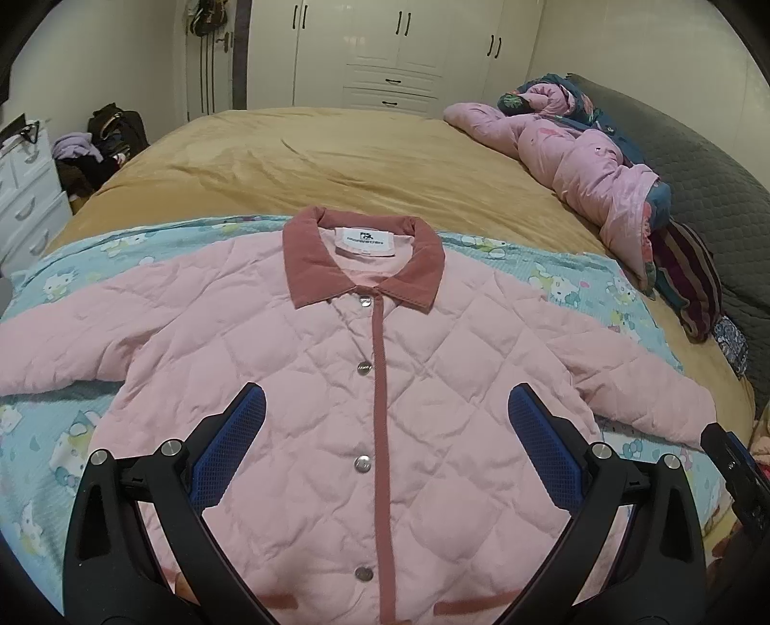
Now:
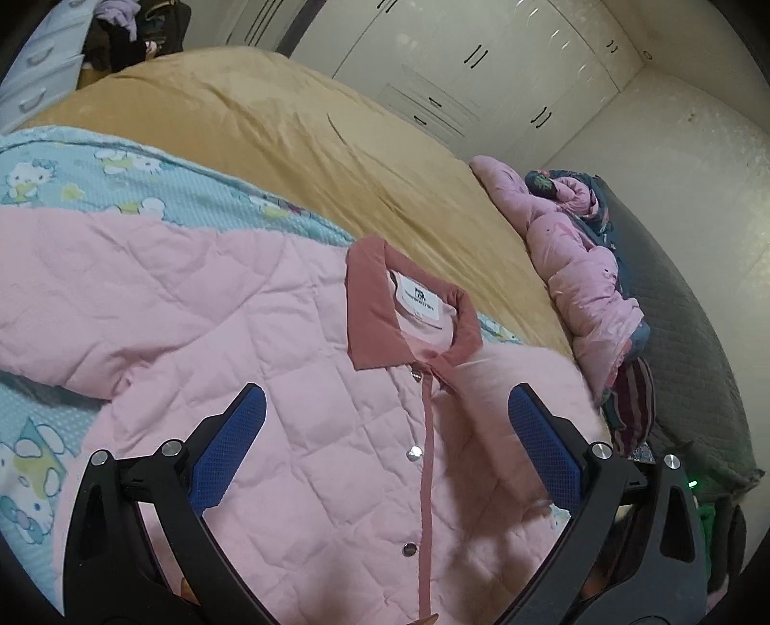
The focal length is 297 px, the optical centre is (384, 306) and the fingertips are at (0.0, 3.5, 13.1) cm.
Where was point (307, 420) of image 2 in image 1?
[253, 354]
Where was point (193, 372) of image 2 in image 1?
[171, 341]
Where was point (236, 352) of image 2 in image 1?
[200, 321]
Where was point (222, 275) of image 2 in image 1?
[188, 279]
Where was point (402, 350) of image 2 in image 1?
[341, 282]
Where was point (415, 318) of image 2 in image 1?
[361, 255]
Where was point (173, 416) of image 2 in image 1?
[158, 373]
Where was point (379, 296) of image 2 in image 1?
[311, 247]
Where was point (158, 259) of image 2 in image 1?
[146, 286]
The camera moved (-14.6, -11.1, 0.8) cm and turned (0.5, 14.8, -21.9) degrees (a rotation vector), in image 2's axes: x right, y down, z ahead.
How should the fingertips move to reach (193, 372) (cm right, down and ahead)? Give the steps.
Same point in image 1: (171, 341)
Lens distortion: too large to triangulate
Estimated depth: about 18.5 cm
Right of the camera: about -14.3 cm
Down from the camera: about 4.9 cm
Offset = (right, down, depth) - fingertips = (-14.3, 4.9, 18.5) - (0.0, 3.5, 13.1) = (-14.3, 1.4, 5.4) cm
If I closed now, would that point be between the fingertips? no
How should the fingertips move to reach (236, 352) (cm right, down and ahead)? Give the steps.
Same point in image 1: (200, 321)
Lens distortion: too large to triangulate
Estimated depth: about 21.9 cm
Right of the camera: about -12.1 cm
Down from the camera: about 3.7 cm
Offset = (right, down, depth) - fingertips = (-12.1, 3.7, 21.9) - (0.0, 3.5, 13.1) = (-12.1, 0.2, 8.8) cm
If I closed now, would that point be between the fingertips? no
